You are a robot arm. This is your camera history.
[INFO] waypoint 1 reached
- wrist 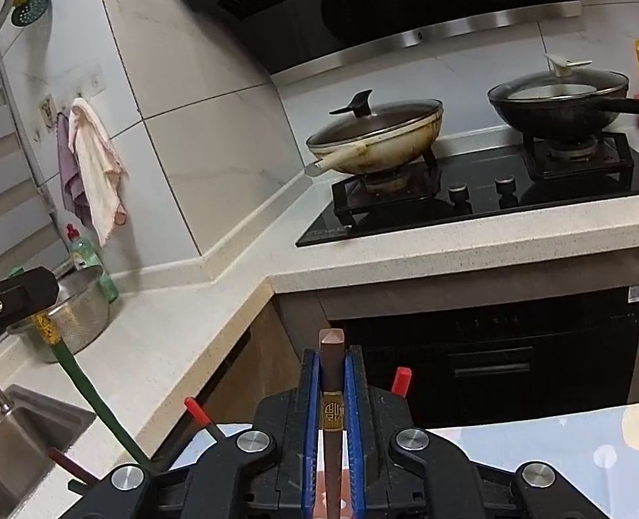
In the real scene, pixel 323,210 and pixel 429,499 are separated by ninety-two centimetres, point to point.
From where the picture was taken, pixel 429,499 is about six centimetres away.
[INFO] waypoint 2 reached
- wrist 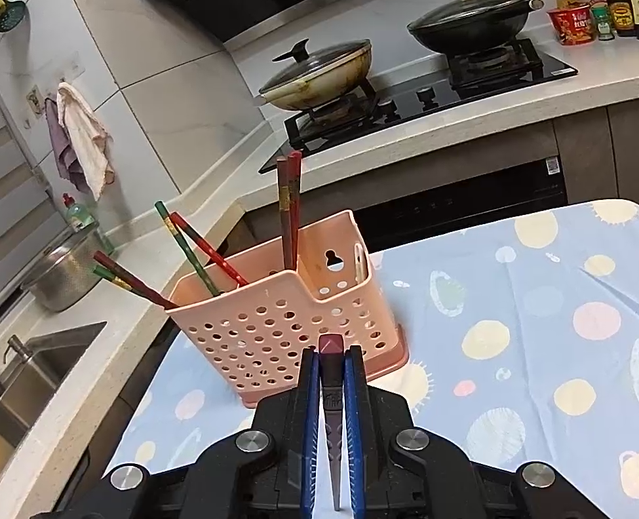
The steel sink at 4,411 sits sixty-six centimetres from the camera.
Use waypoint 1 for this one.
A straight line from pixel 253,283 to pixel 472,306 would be thirty-nine centimetres long.
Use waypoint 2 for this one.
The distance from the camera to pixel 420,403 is thirty-three centimetres.
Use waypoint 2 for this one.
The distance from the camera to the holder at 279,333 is thirty-five centimetres.
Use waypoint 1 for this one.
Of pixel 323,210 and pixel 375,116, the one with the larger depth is pixel 323,210.
